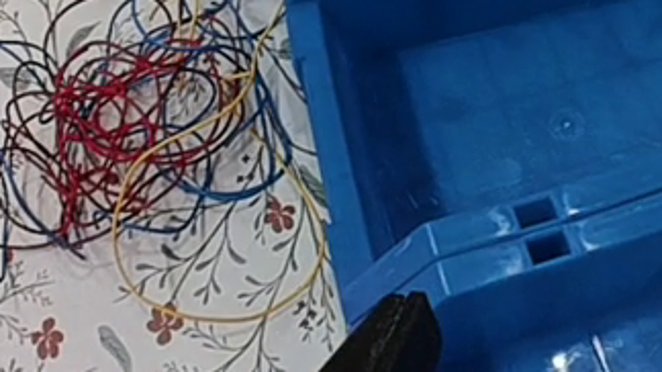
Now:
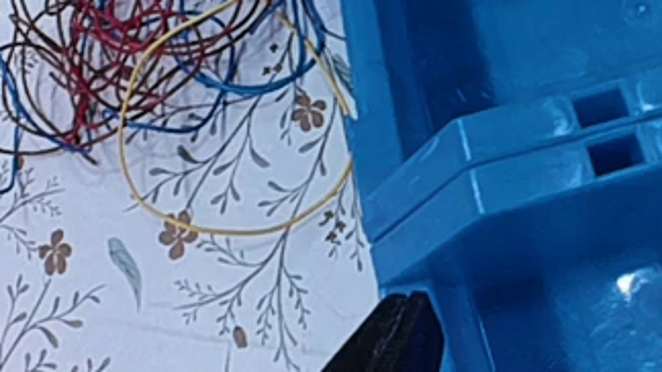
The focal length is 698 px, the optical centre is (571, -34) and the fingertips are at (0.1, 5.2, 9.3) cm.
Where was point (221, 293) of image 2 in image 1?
out of view
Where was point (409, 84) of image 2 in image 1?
[371, 193]
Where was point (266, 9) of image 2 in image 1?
[239, 125]
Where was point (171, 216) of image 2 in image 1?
[158, 305]
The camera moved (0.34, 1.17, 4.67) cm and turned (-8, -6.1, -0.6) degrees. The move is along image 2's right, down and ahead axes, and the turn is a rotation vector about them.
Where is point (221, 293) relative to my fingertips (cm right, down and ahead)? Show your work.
Match in image 1: out of view, so can't triangulate
Depth: about 21.7 cm
Right of the camera: about -13.0 cm
Down from the camera: about 12.1 cm
From the fingertips = (right, down, depth) - fingertips = (-13.0, 12.1, 21.7) - (0.1, 5.2, 9.3) = (-13.1, 6.9, 12.4) cm
Between the fingers? no
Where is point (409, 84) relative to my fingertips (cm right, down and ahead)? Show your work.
Match in image 1: (371, 193)
Lens distortion: too large to triangulate
Depth: about 24.3 cm
Right of the camera: about -5.8 cm
Down from the camera: about 4.2 cm
From the fingertips = (right, down, depth) - fingertips = (-5.8, 4.2, 24.3) - (0.1, 5.2, 9.3) = (-5.9, -1.0, 15.0) cm
Between the fingers? no
